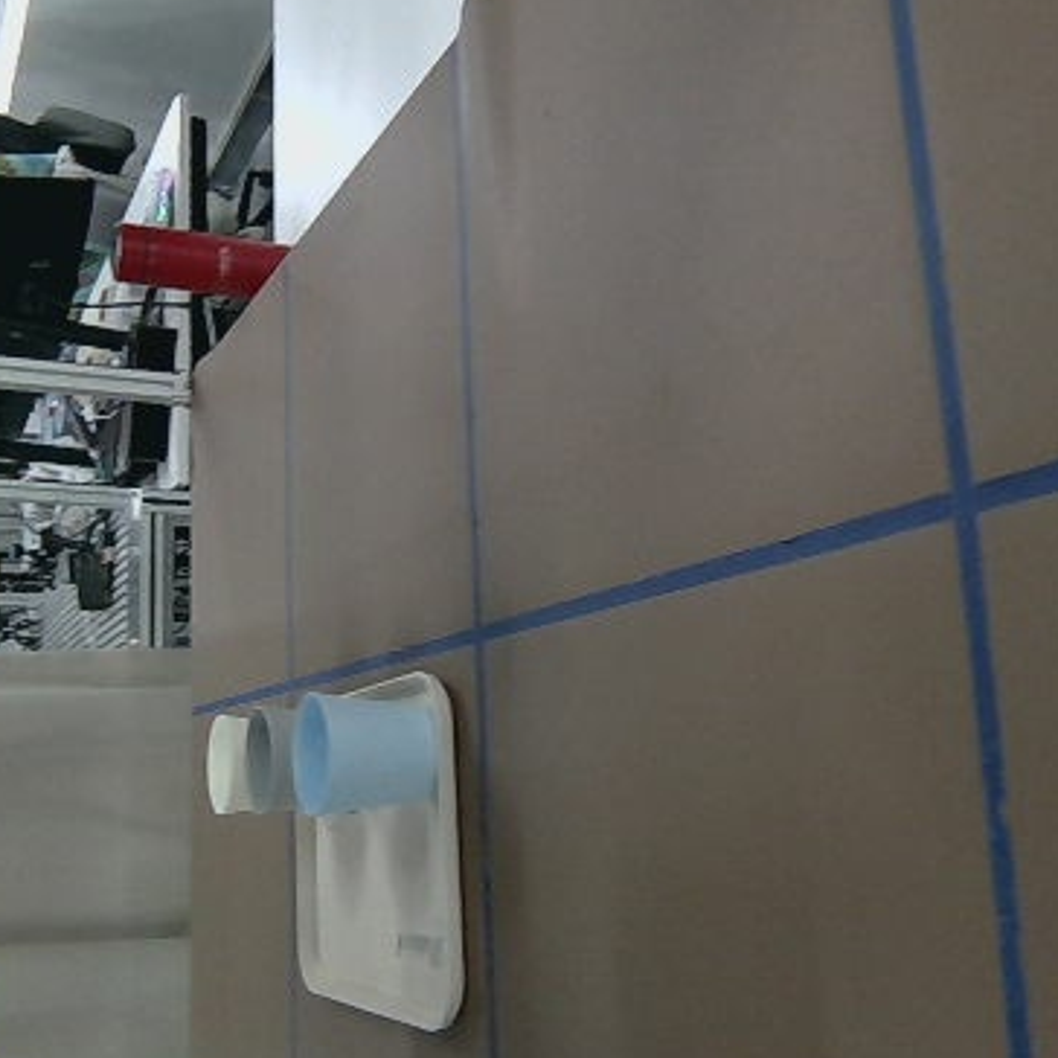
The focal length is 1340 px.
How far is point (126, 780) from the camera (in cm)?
207.3
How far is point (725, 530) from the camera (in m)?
0.584
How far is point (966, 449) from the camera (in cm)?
45.4
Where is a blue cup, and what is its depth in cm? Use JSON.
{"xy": [370, 751], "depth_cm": 81.1}
